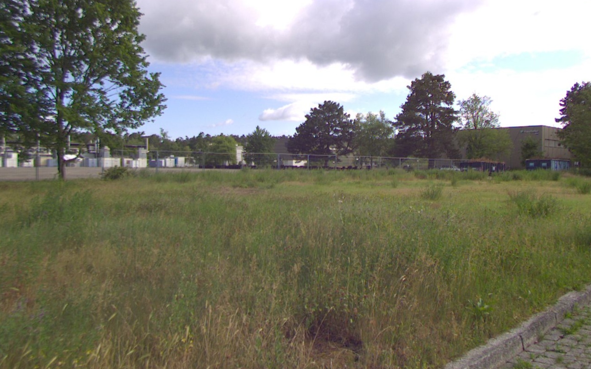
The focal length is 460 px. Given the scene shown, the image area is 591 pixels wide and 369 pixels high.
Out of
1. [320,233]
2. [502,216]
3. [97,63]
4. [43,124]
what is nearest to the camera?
[320,233]

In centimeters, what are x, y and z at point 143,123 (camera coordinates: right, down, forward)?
(-869, -335, 2581)

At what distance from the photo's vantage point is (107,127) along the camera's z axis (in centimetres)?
2183

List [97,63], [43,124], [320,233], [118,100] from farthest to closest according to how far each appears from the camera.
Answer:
[118,100]
[97,63]
[43,124]
[320,233]

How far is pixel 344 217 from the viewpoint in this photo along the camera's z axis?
7.67m

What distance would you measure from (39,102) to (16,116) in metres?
1.48

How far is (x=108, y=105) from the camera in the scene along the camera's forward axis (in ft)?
70.2

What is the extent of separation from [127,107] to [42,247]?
67.6 ft

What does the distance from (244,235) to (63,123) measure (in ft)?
60.7

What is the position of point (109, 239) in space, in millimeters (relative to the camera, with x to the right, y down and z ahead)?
(-2412, 680, 5910)

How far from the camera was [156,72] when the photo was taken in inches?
996

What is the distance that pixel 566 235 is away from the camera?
778 cm

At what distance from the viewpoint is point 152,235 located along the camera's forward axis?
20.9 feet

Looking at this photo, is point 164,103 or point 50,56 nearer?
point 50,56

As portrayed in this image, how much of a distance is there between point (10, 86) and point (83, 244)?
16527mm

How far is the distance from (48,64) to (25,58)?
2.35m

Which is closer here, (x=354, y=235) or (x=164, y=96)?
(x=354, y=235)

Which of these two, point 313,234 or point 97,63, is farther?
point 97,63

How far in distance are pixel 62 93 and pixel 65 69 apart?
1536 mm

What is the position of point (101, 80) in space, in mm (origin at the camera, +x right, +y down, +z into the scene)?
(-11332, -5884, 26331)

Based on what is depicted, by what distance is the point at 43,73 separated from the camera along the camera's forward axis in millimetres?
20587

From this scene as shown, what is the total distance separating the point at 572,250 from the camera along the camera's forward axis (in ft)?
22.3

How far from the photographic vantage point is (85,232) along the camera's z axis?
20.9ft
